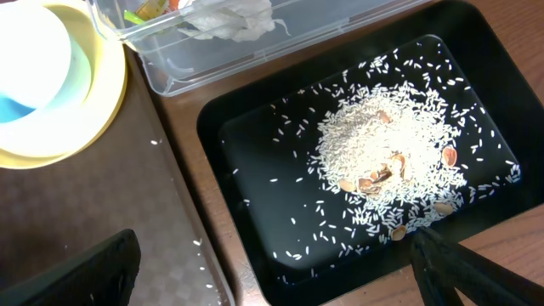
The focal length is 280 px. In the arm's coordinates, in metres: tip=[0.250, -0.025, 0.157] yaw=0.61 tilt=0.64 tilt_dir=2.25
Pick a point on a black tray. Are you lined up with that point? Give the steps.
Black tray: at (239, 121)
Where the gripper would land if lowered vertically: (280, 226)
Offset right in the image ≈ -0.039 m
Offset up in the image ≈ 0.101 m
Image right, in the arm's axes = (cos(yaw), sin(yaw)) = (cos(0.61), sin(0.61)) = (0.820, 0.573)
Image up, in the arm's axes = (-sin(yaw), cos(yaw)) = (-0.573, 0.820)
Move = offset right × image right + offset up × image up = -0.039 × (0.820, 0.573) + 0.101 × (-0.573, 0.820) = (-0.090, 0.060) m
Goal = tip + move = (0.250, -0.025) + (-0.090, 0.060) = (0.160, 0.035) m
Length of the move = √((-0.090)² + 0.060²) = 0.108 m
Lined up (within 0.02 m)? 0.108 ≥ 0.02, so no
